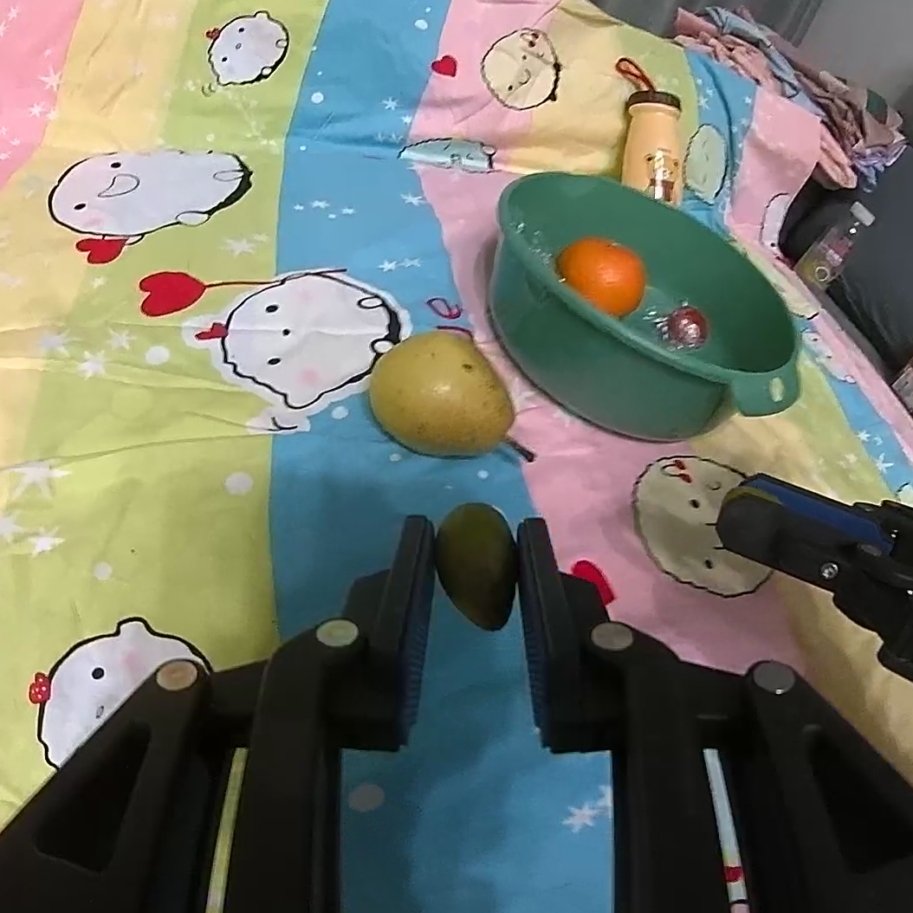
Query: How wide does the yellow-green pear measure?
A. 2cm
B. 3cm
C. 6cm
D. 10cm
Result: C
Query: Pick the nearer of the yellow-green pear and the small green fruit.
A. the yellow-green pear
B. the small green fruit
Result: B
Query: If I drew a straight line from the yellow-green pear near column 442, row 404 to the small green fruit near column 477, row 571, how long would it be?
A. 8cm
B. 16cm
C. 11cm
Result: C
